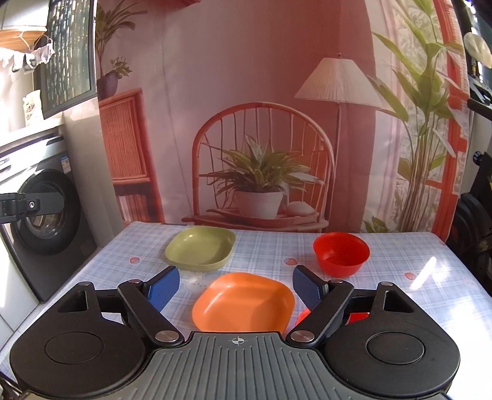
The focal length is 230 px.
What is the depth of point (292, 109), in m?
0.54
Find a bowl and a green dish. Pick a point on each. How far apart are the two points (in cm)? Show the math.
Bowl: at (340, 252), depth ≈ 45.1 cm
Green dish: at (202, 249), depth ≈ 53.2 cm
Gap across the image ≈ 30.2 cm
Depth gap = 53.2 - 45.1 = 8.1 cm
Total distance = √(gap across the image² + depth gap²) = √(30.2² + 8.1²) = 31.3 cm
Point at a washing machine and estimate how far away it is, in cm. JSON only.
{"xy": [48, 247], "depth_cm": 98.4}
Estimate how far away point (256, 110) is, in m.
0.56
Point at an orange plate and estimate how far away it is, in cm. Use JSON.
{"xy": [240, 302], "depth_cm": 38.0}
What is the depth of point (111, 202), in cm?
128.0
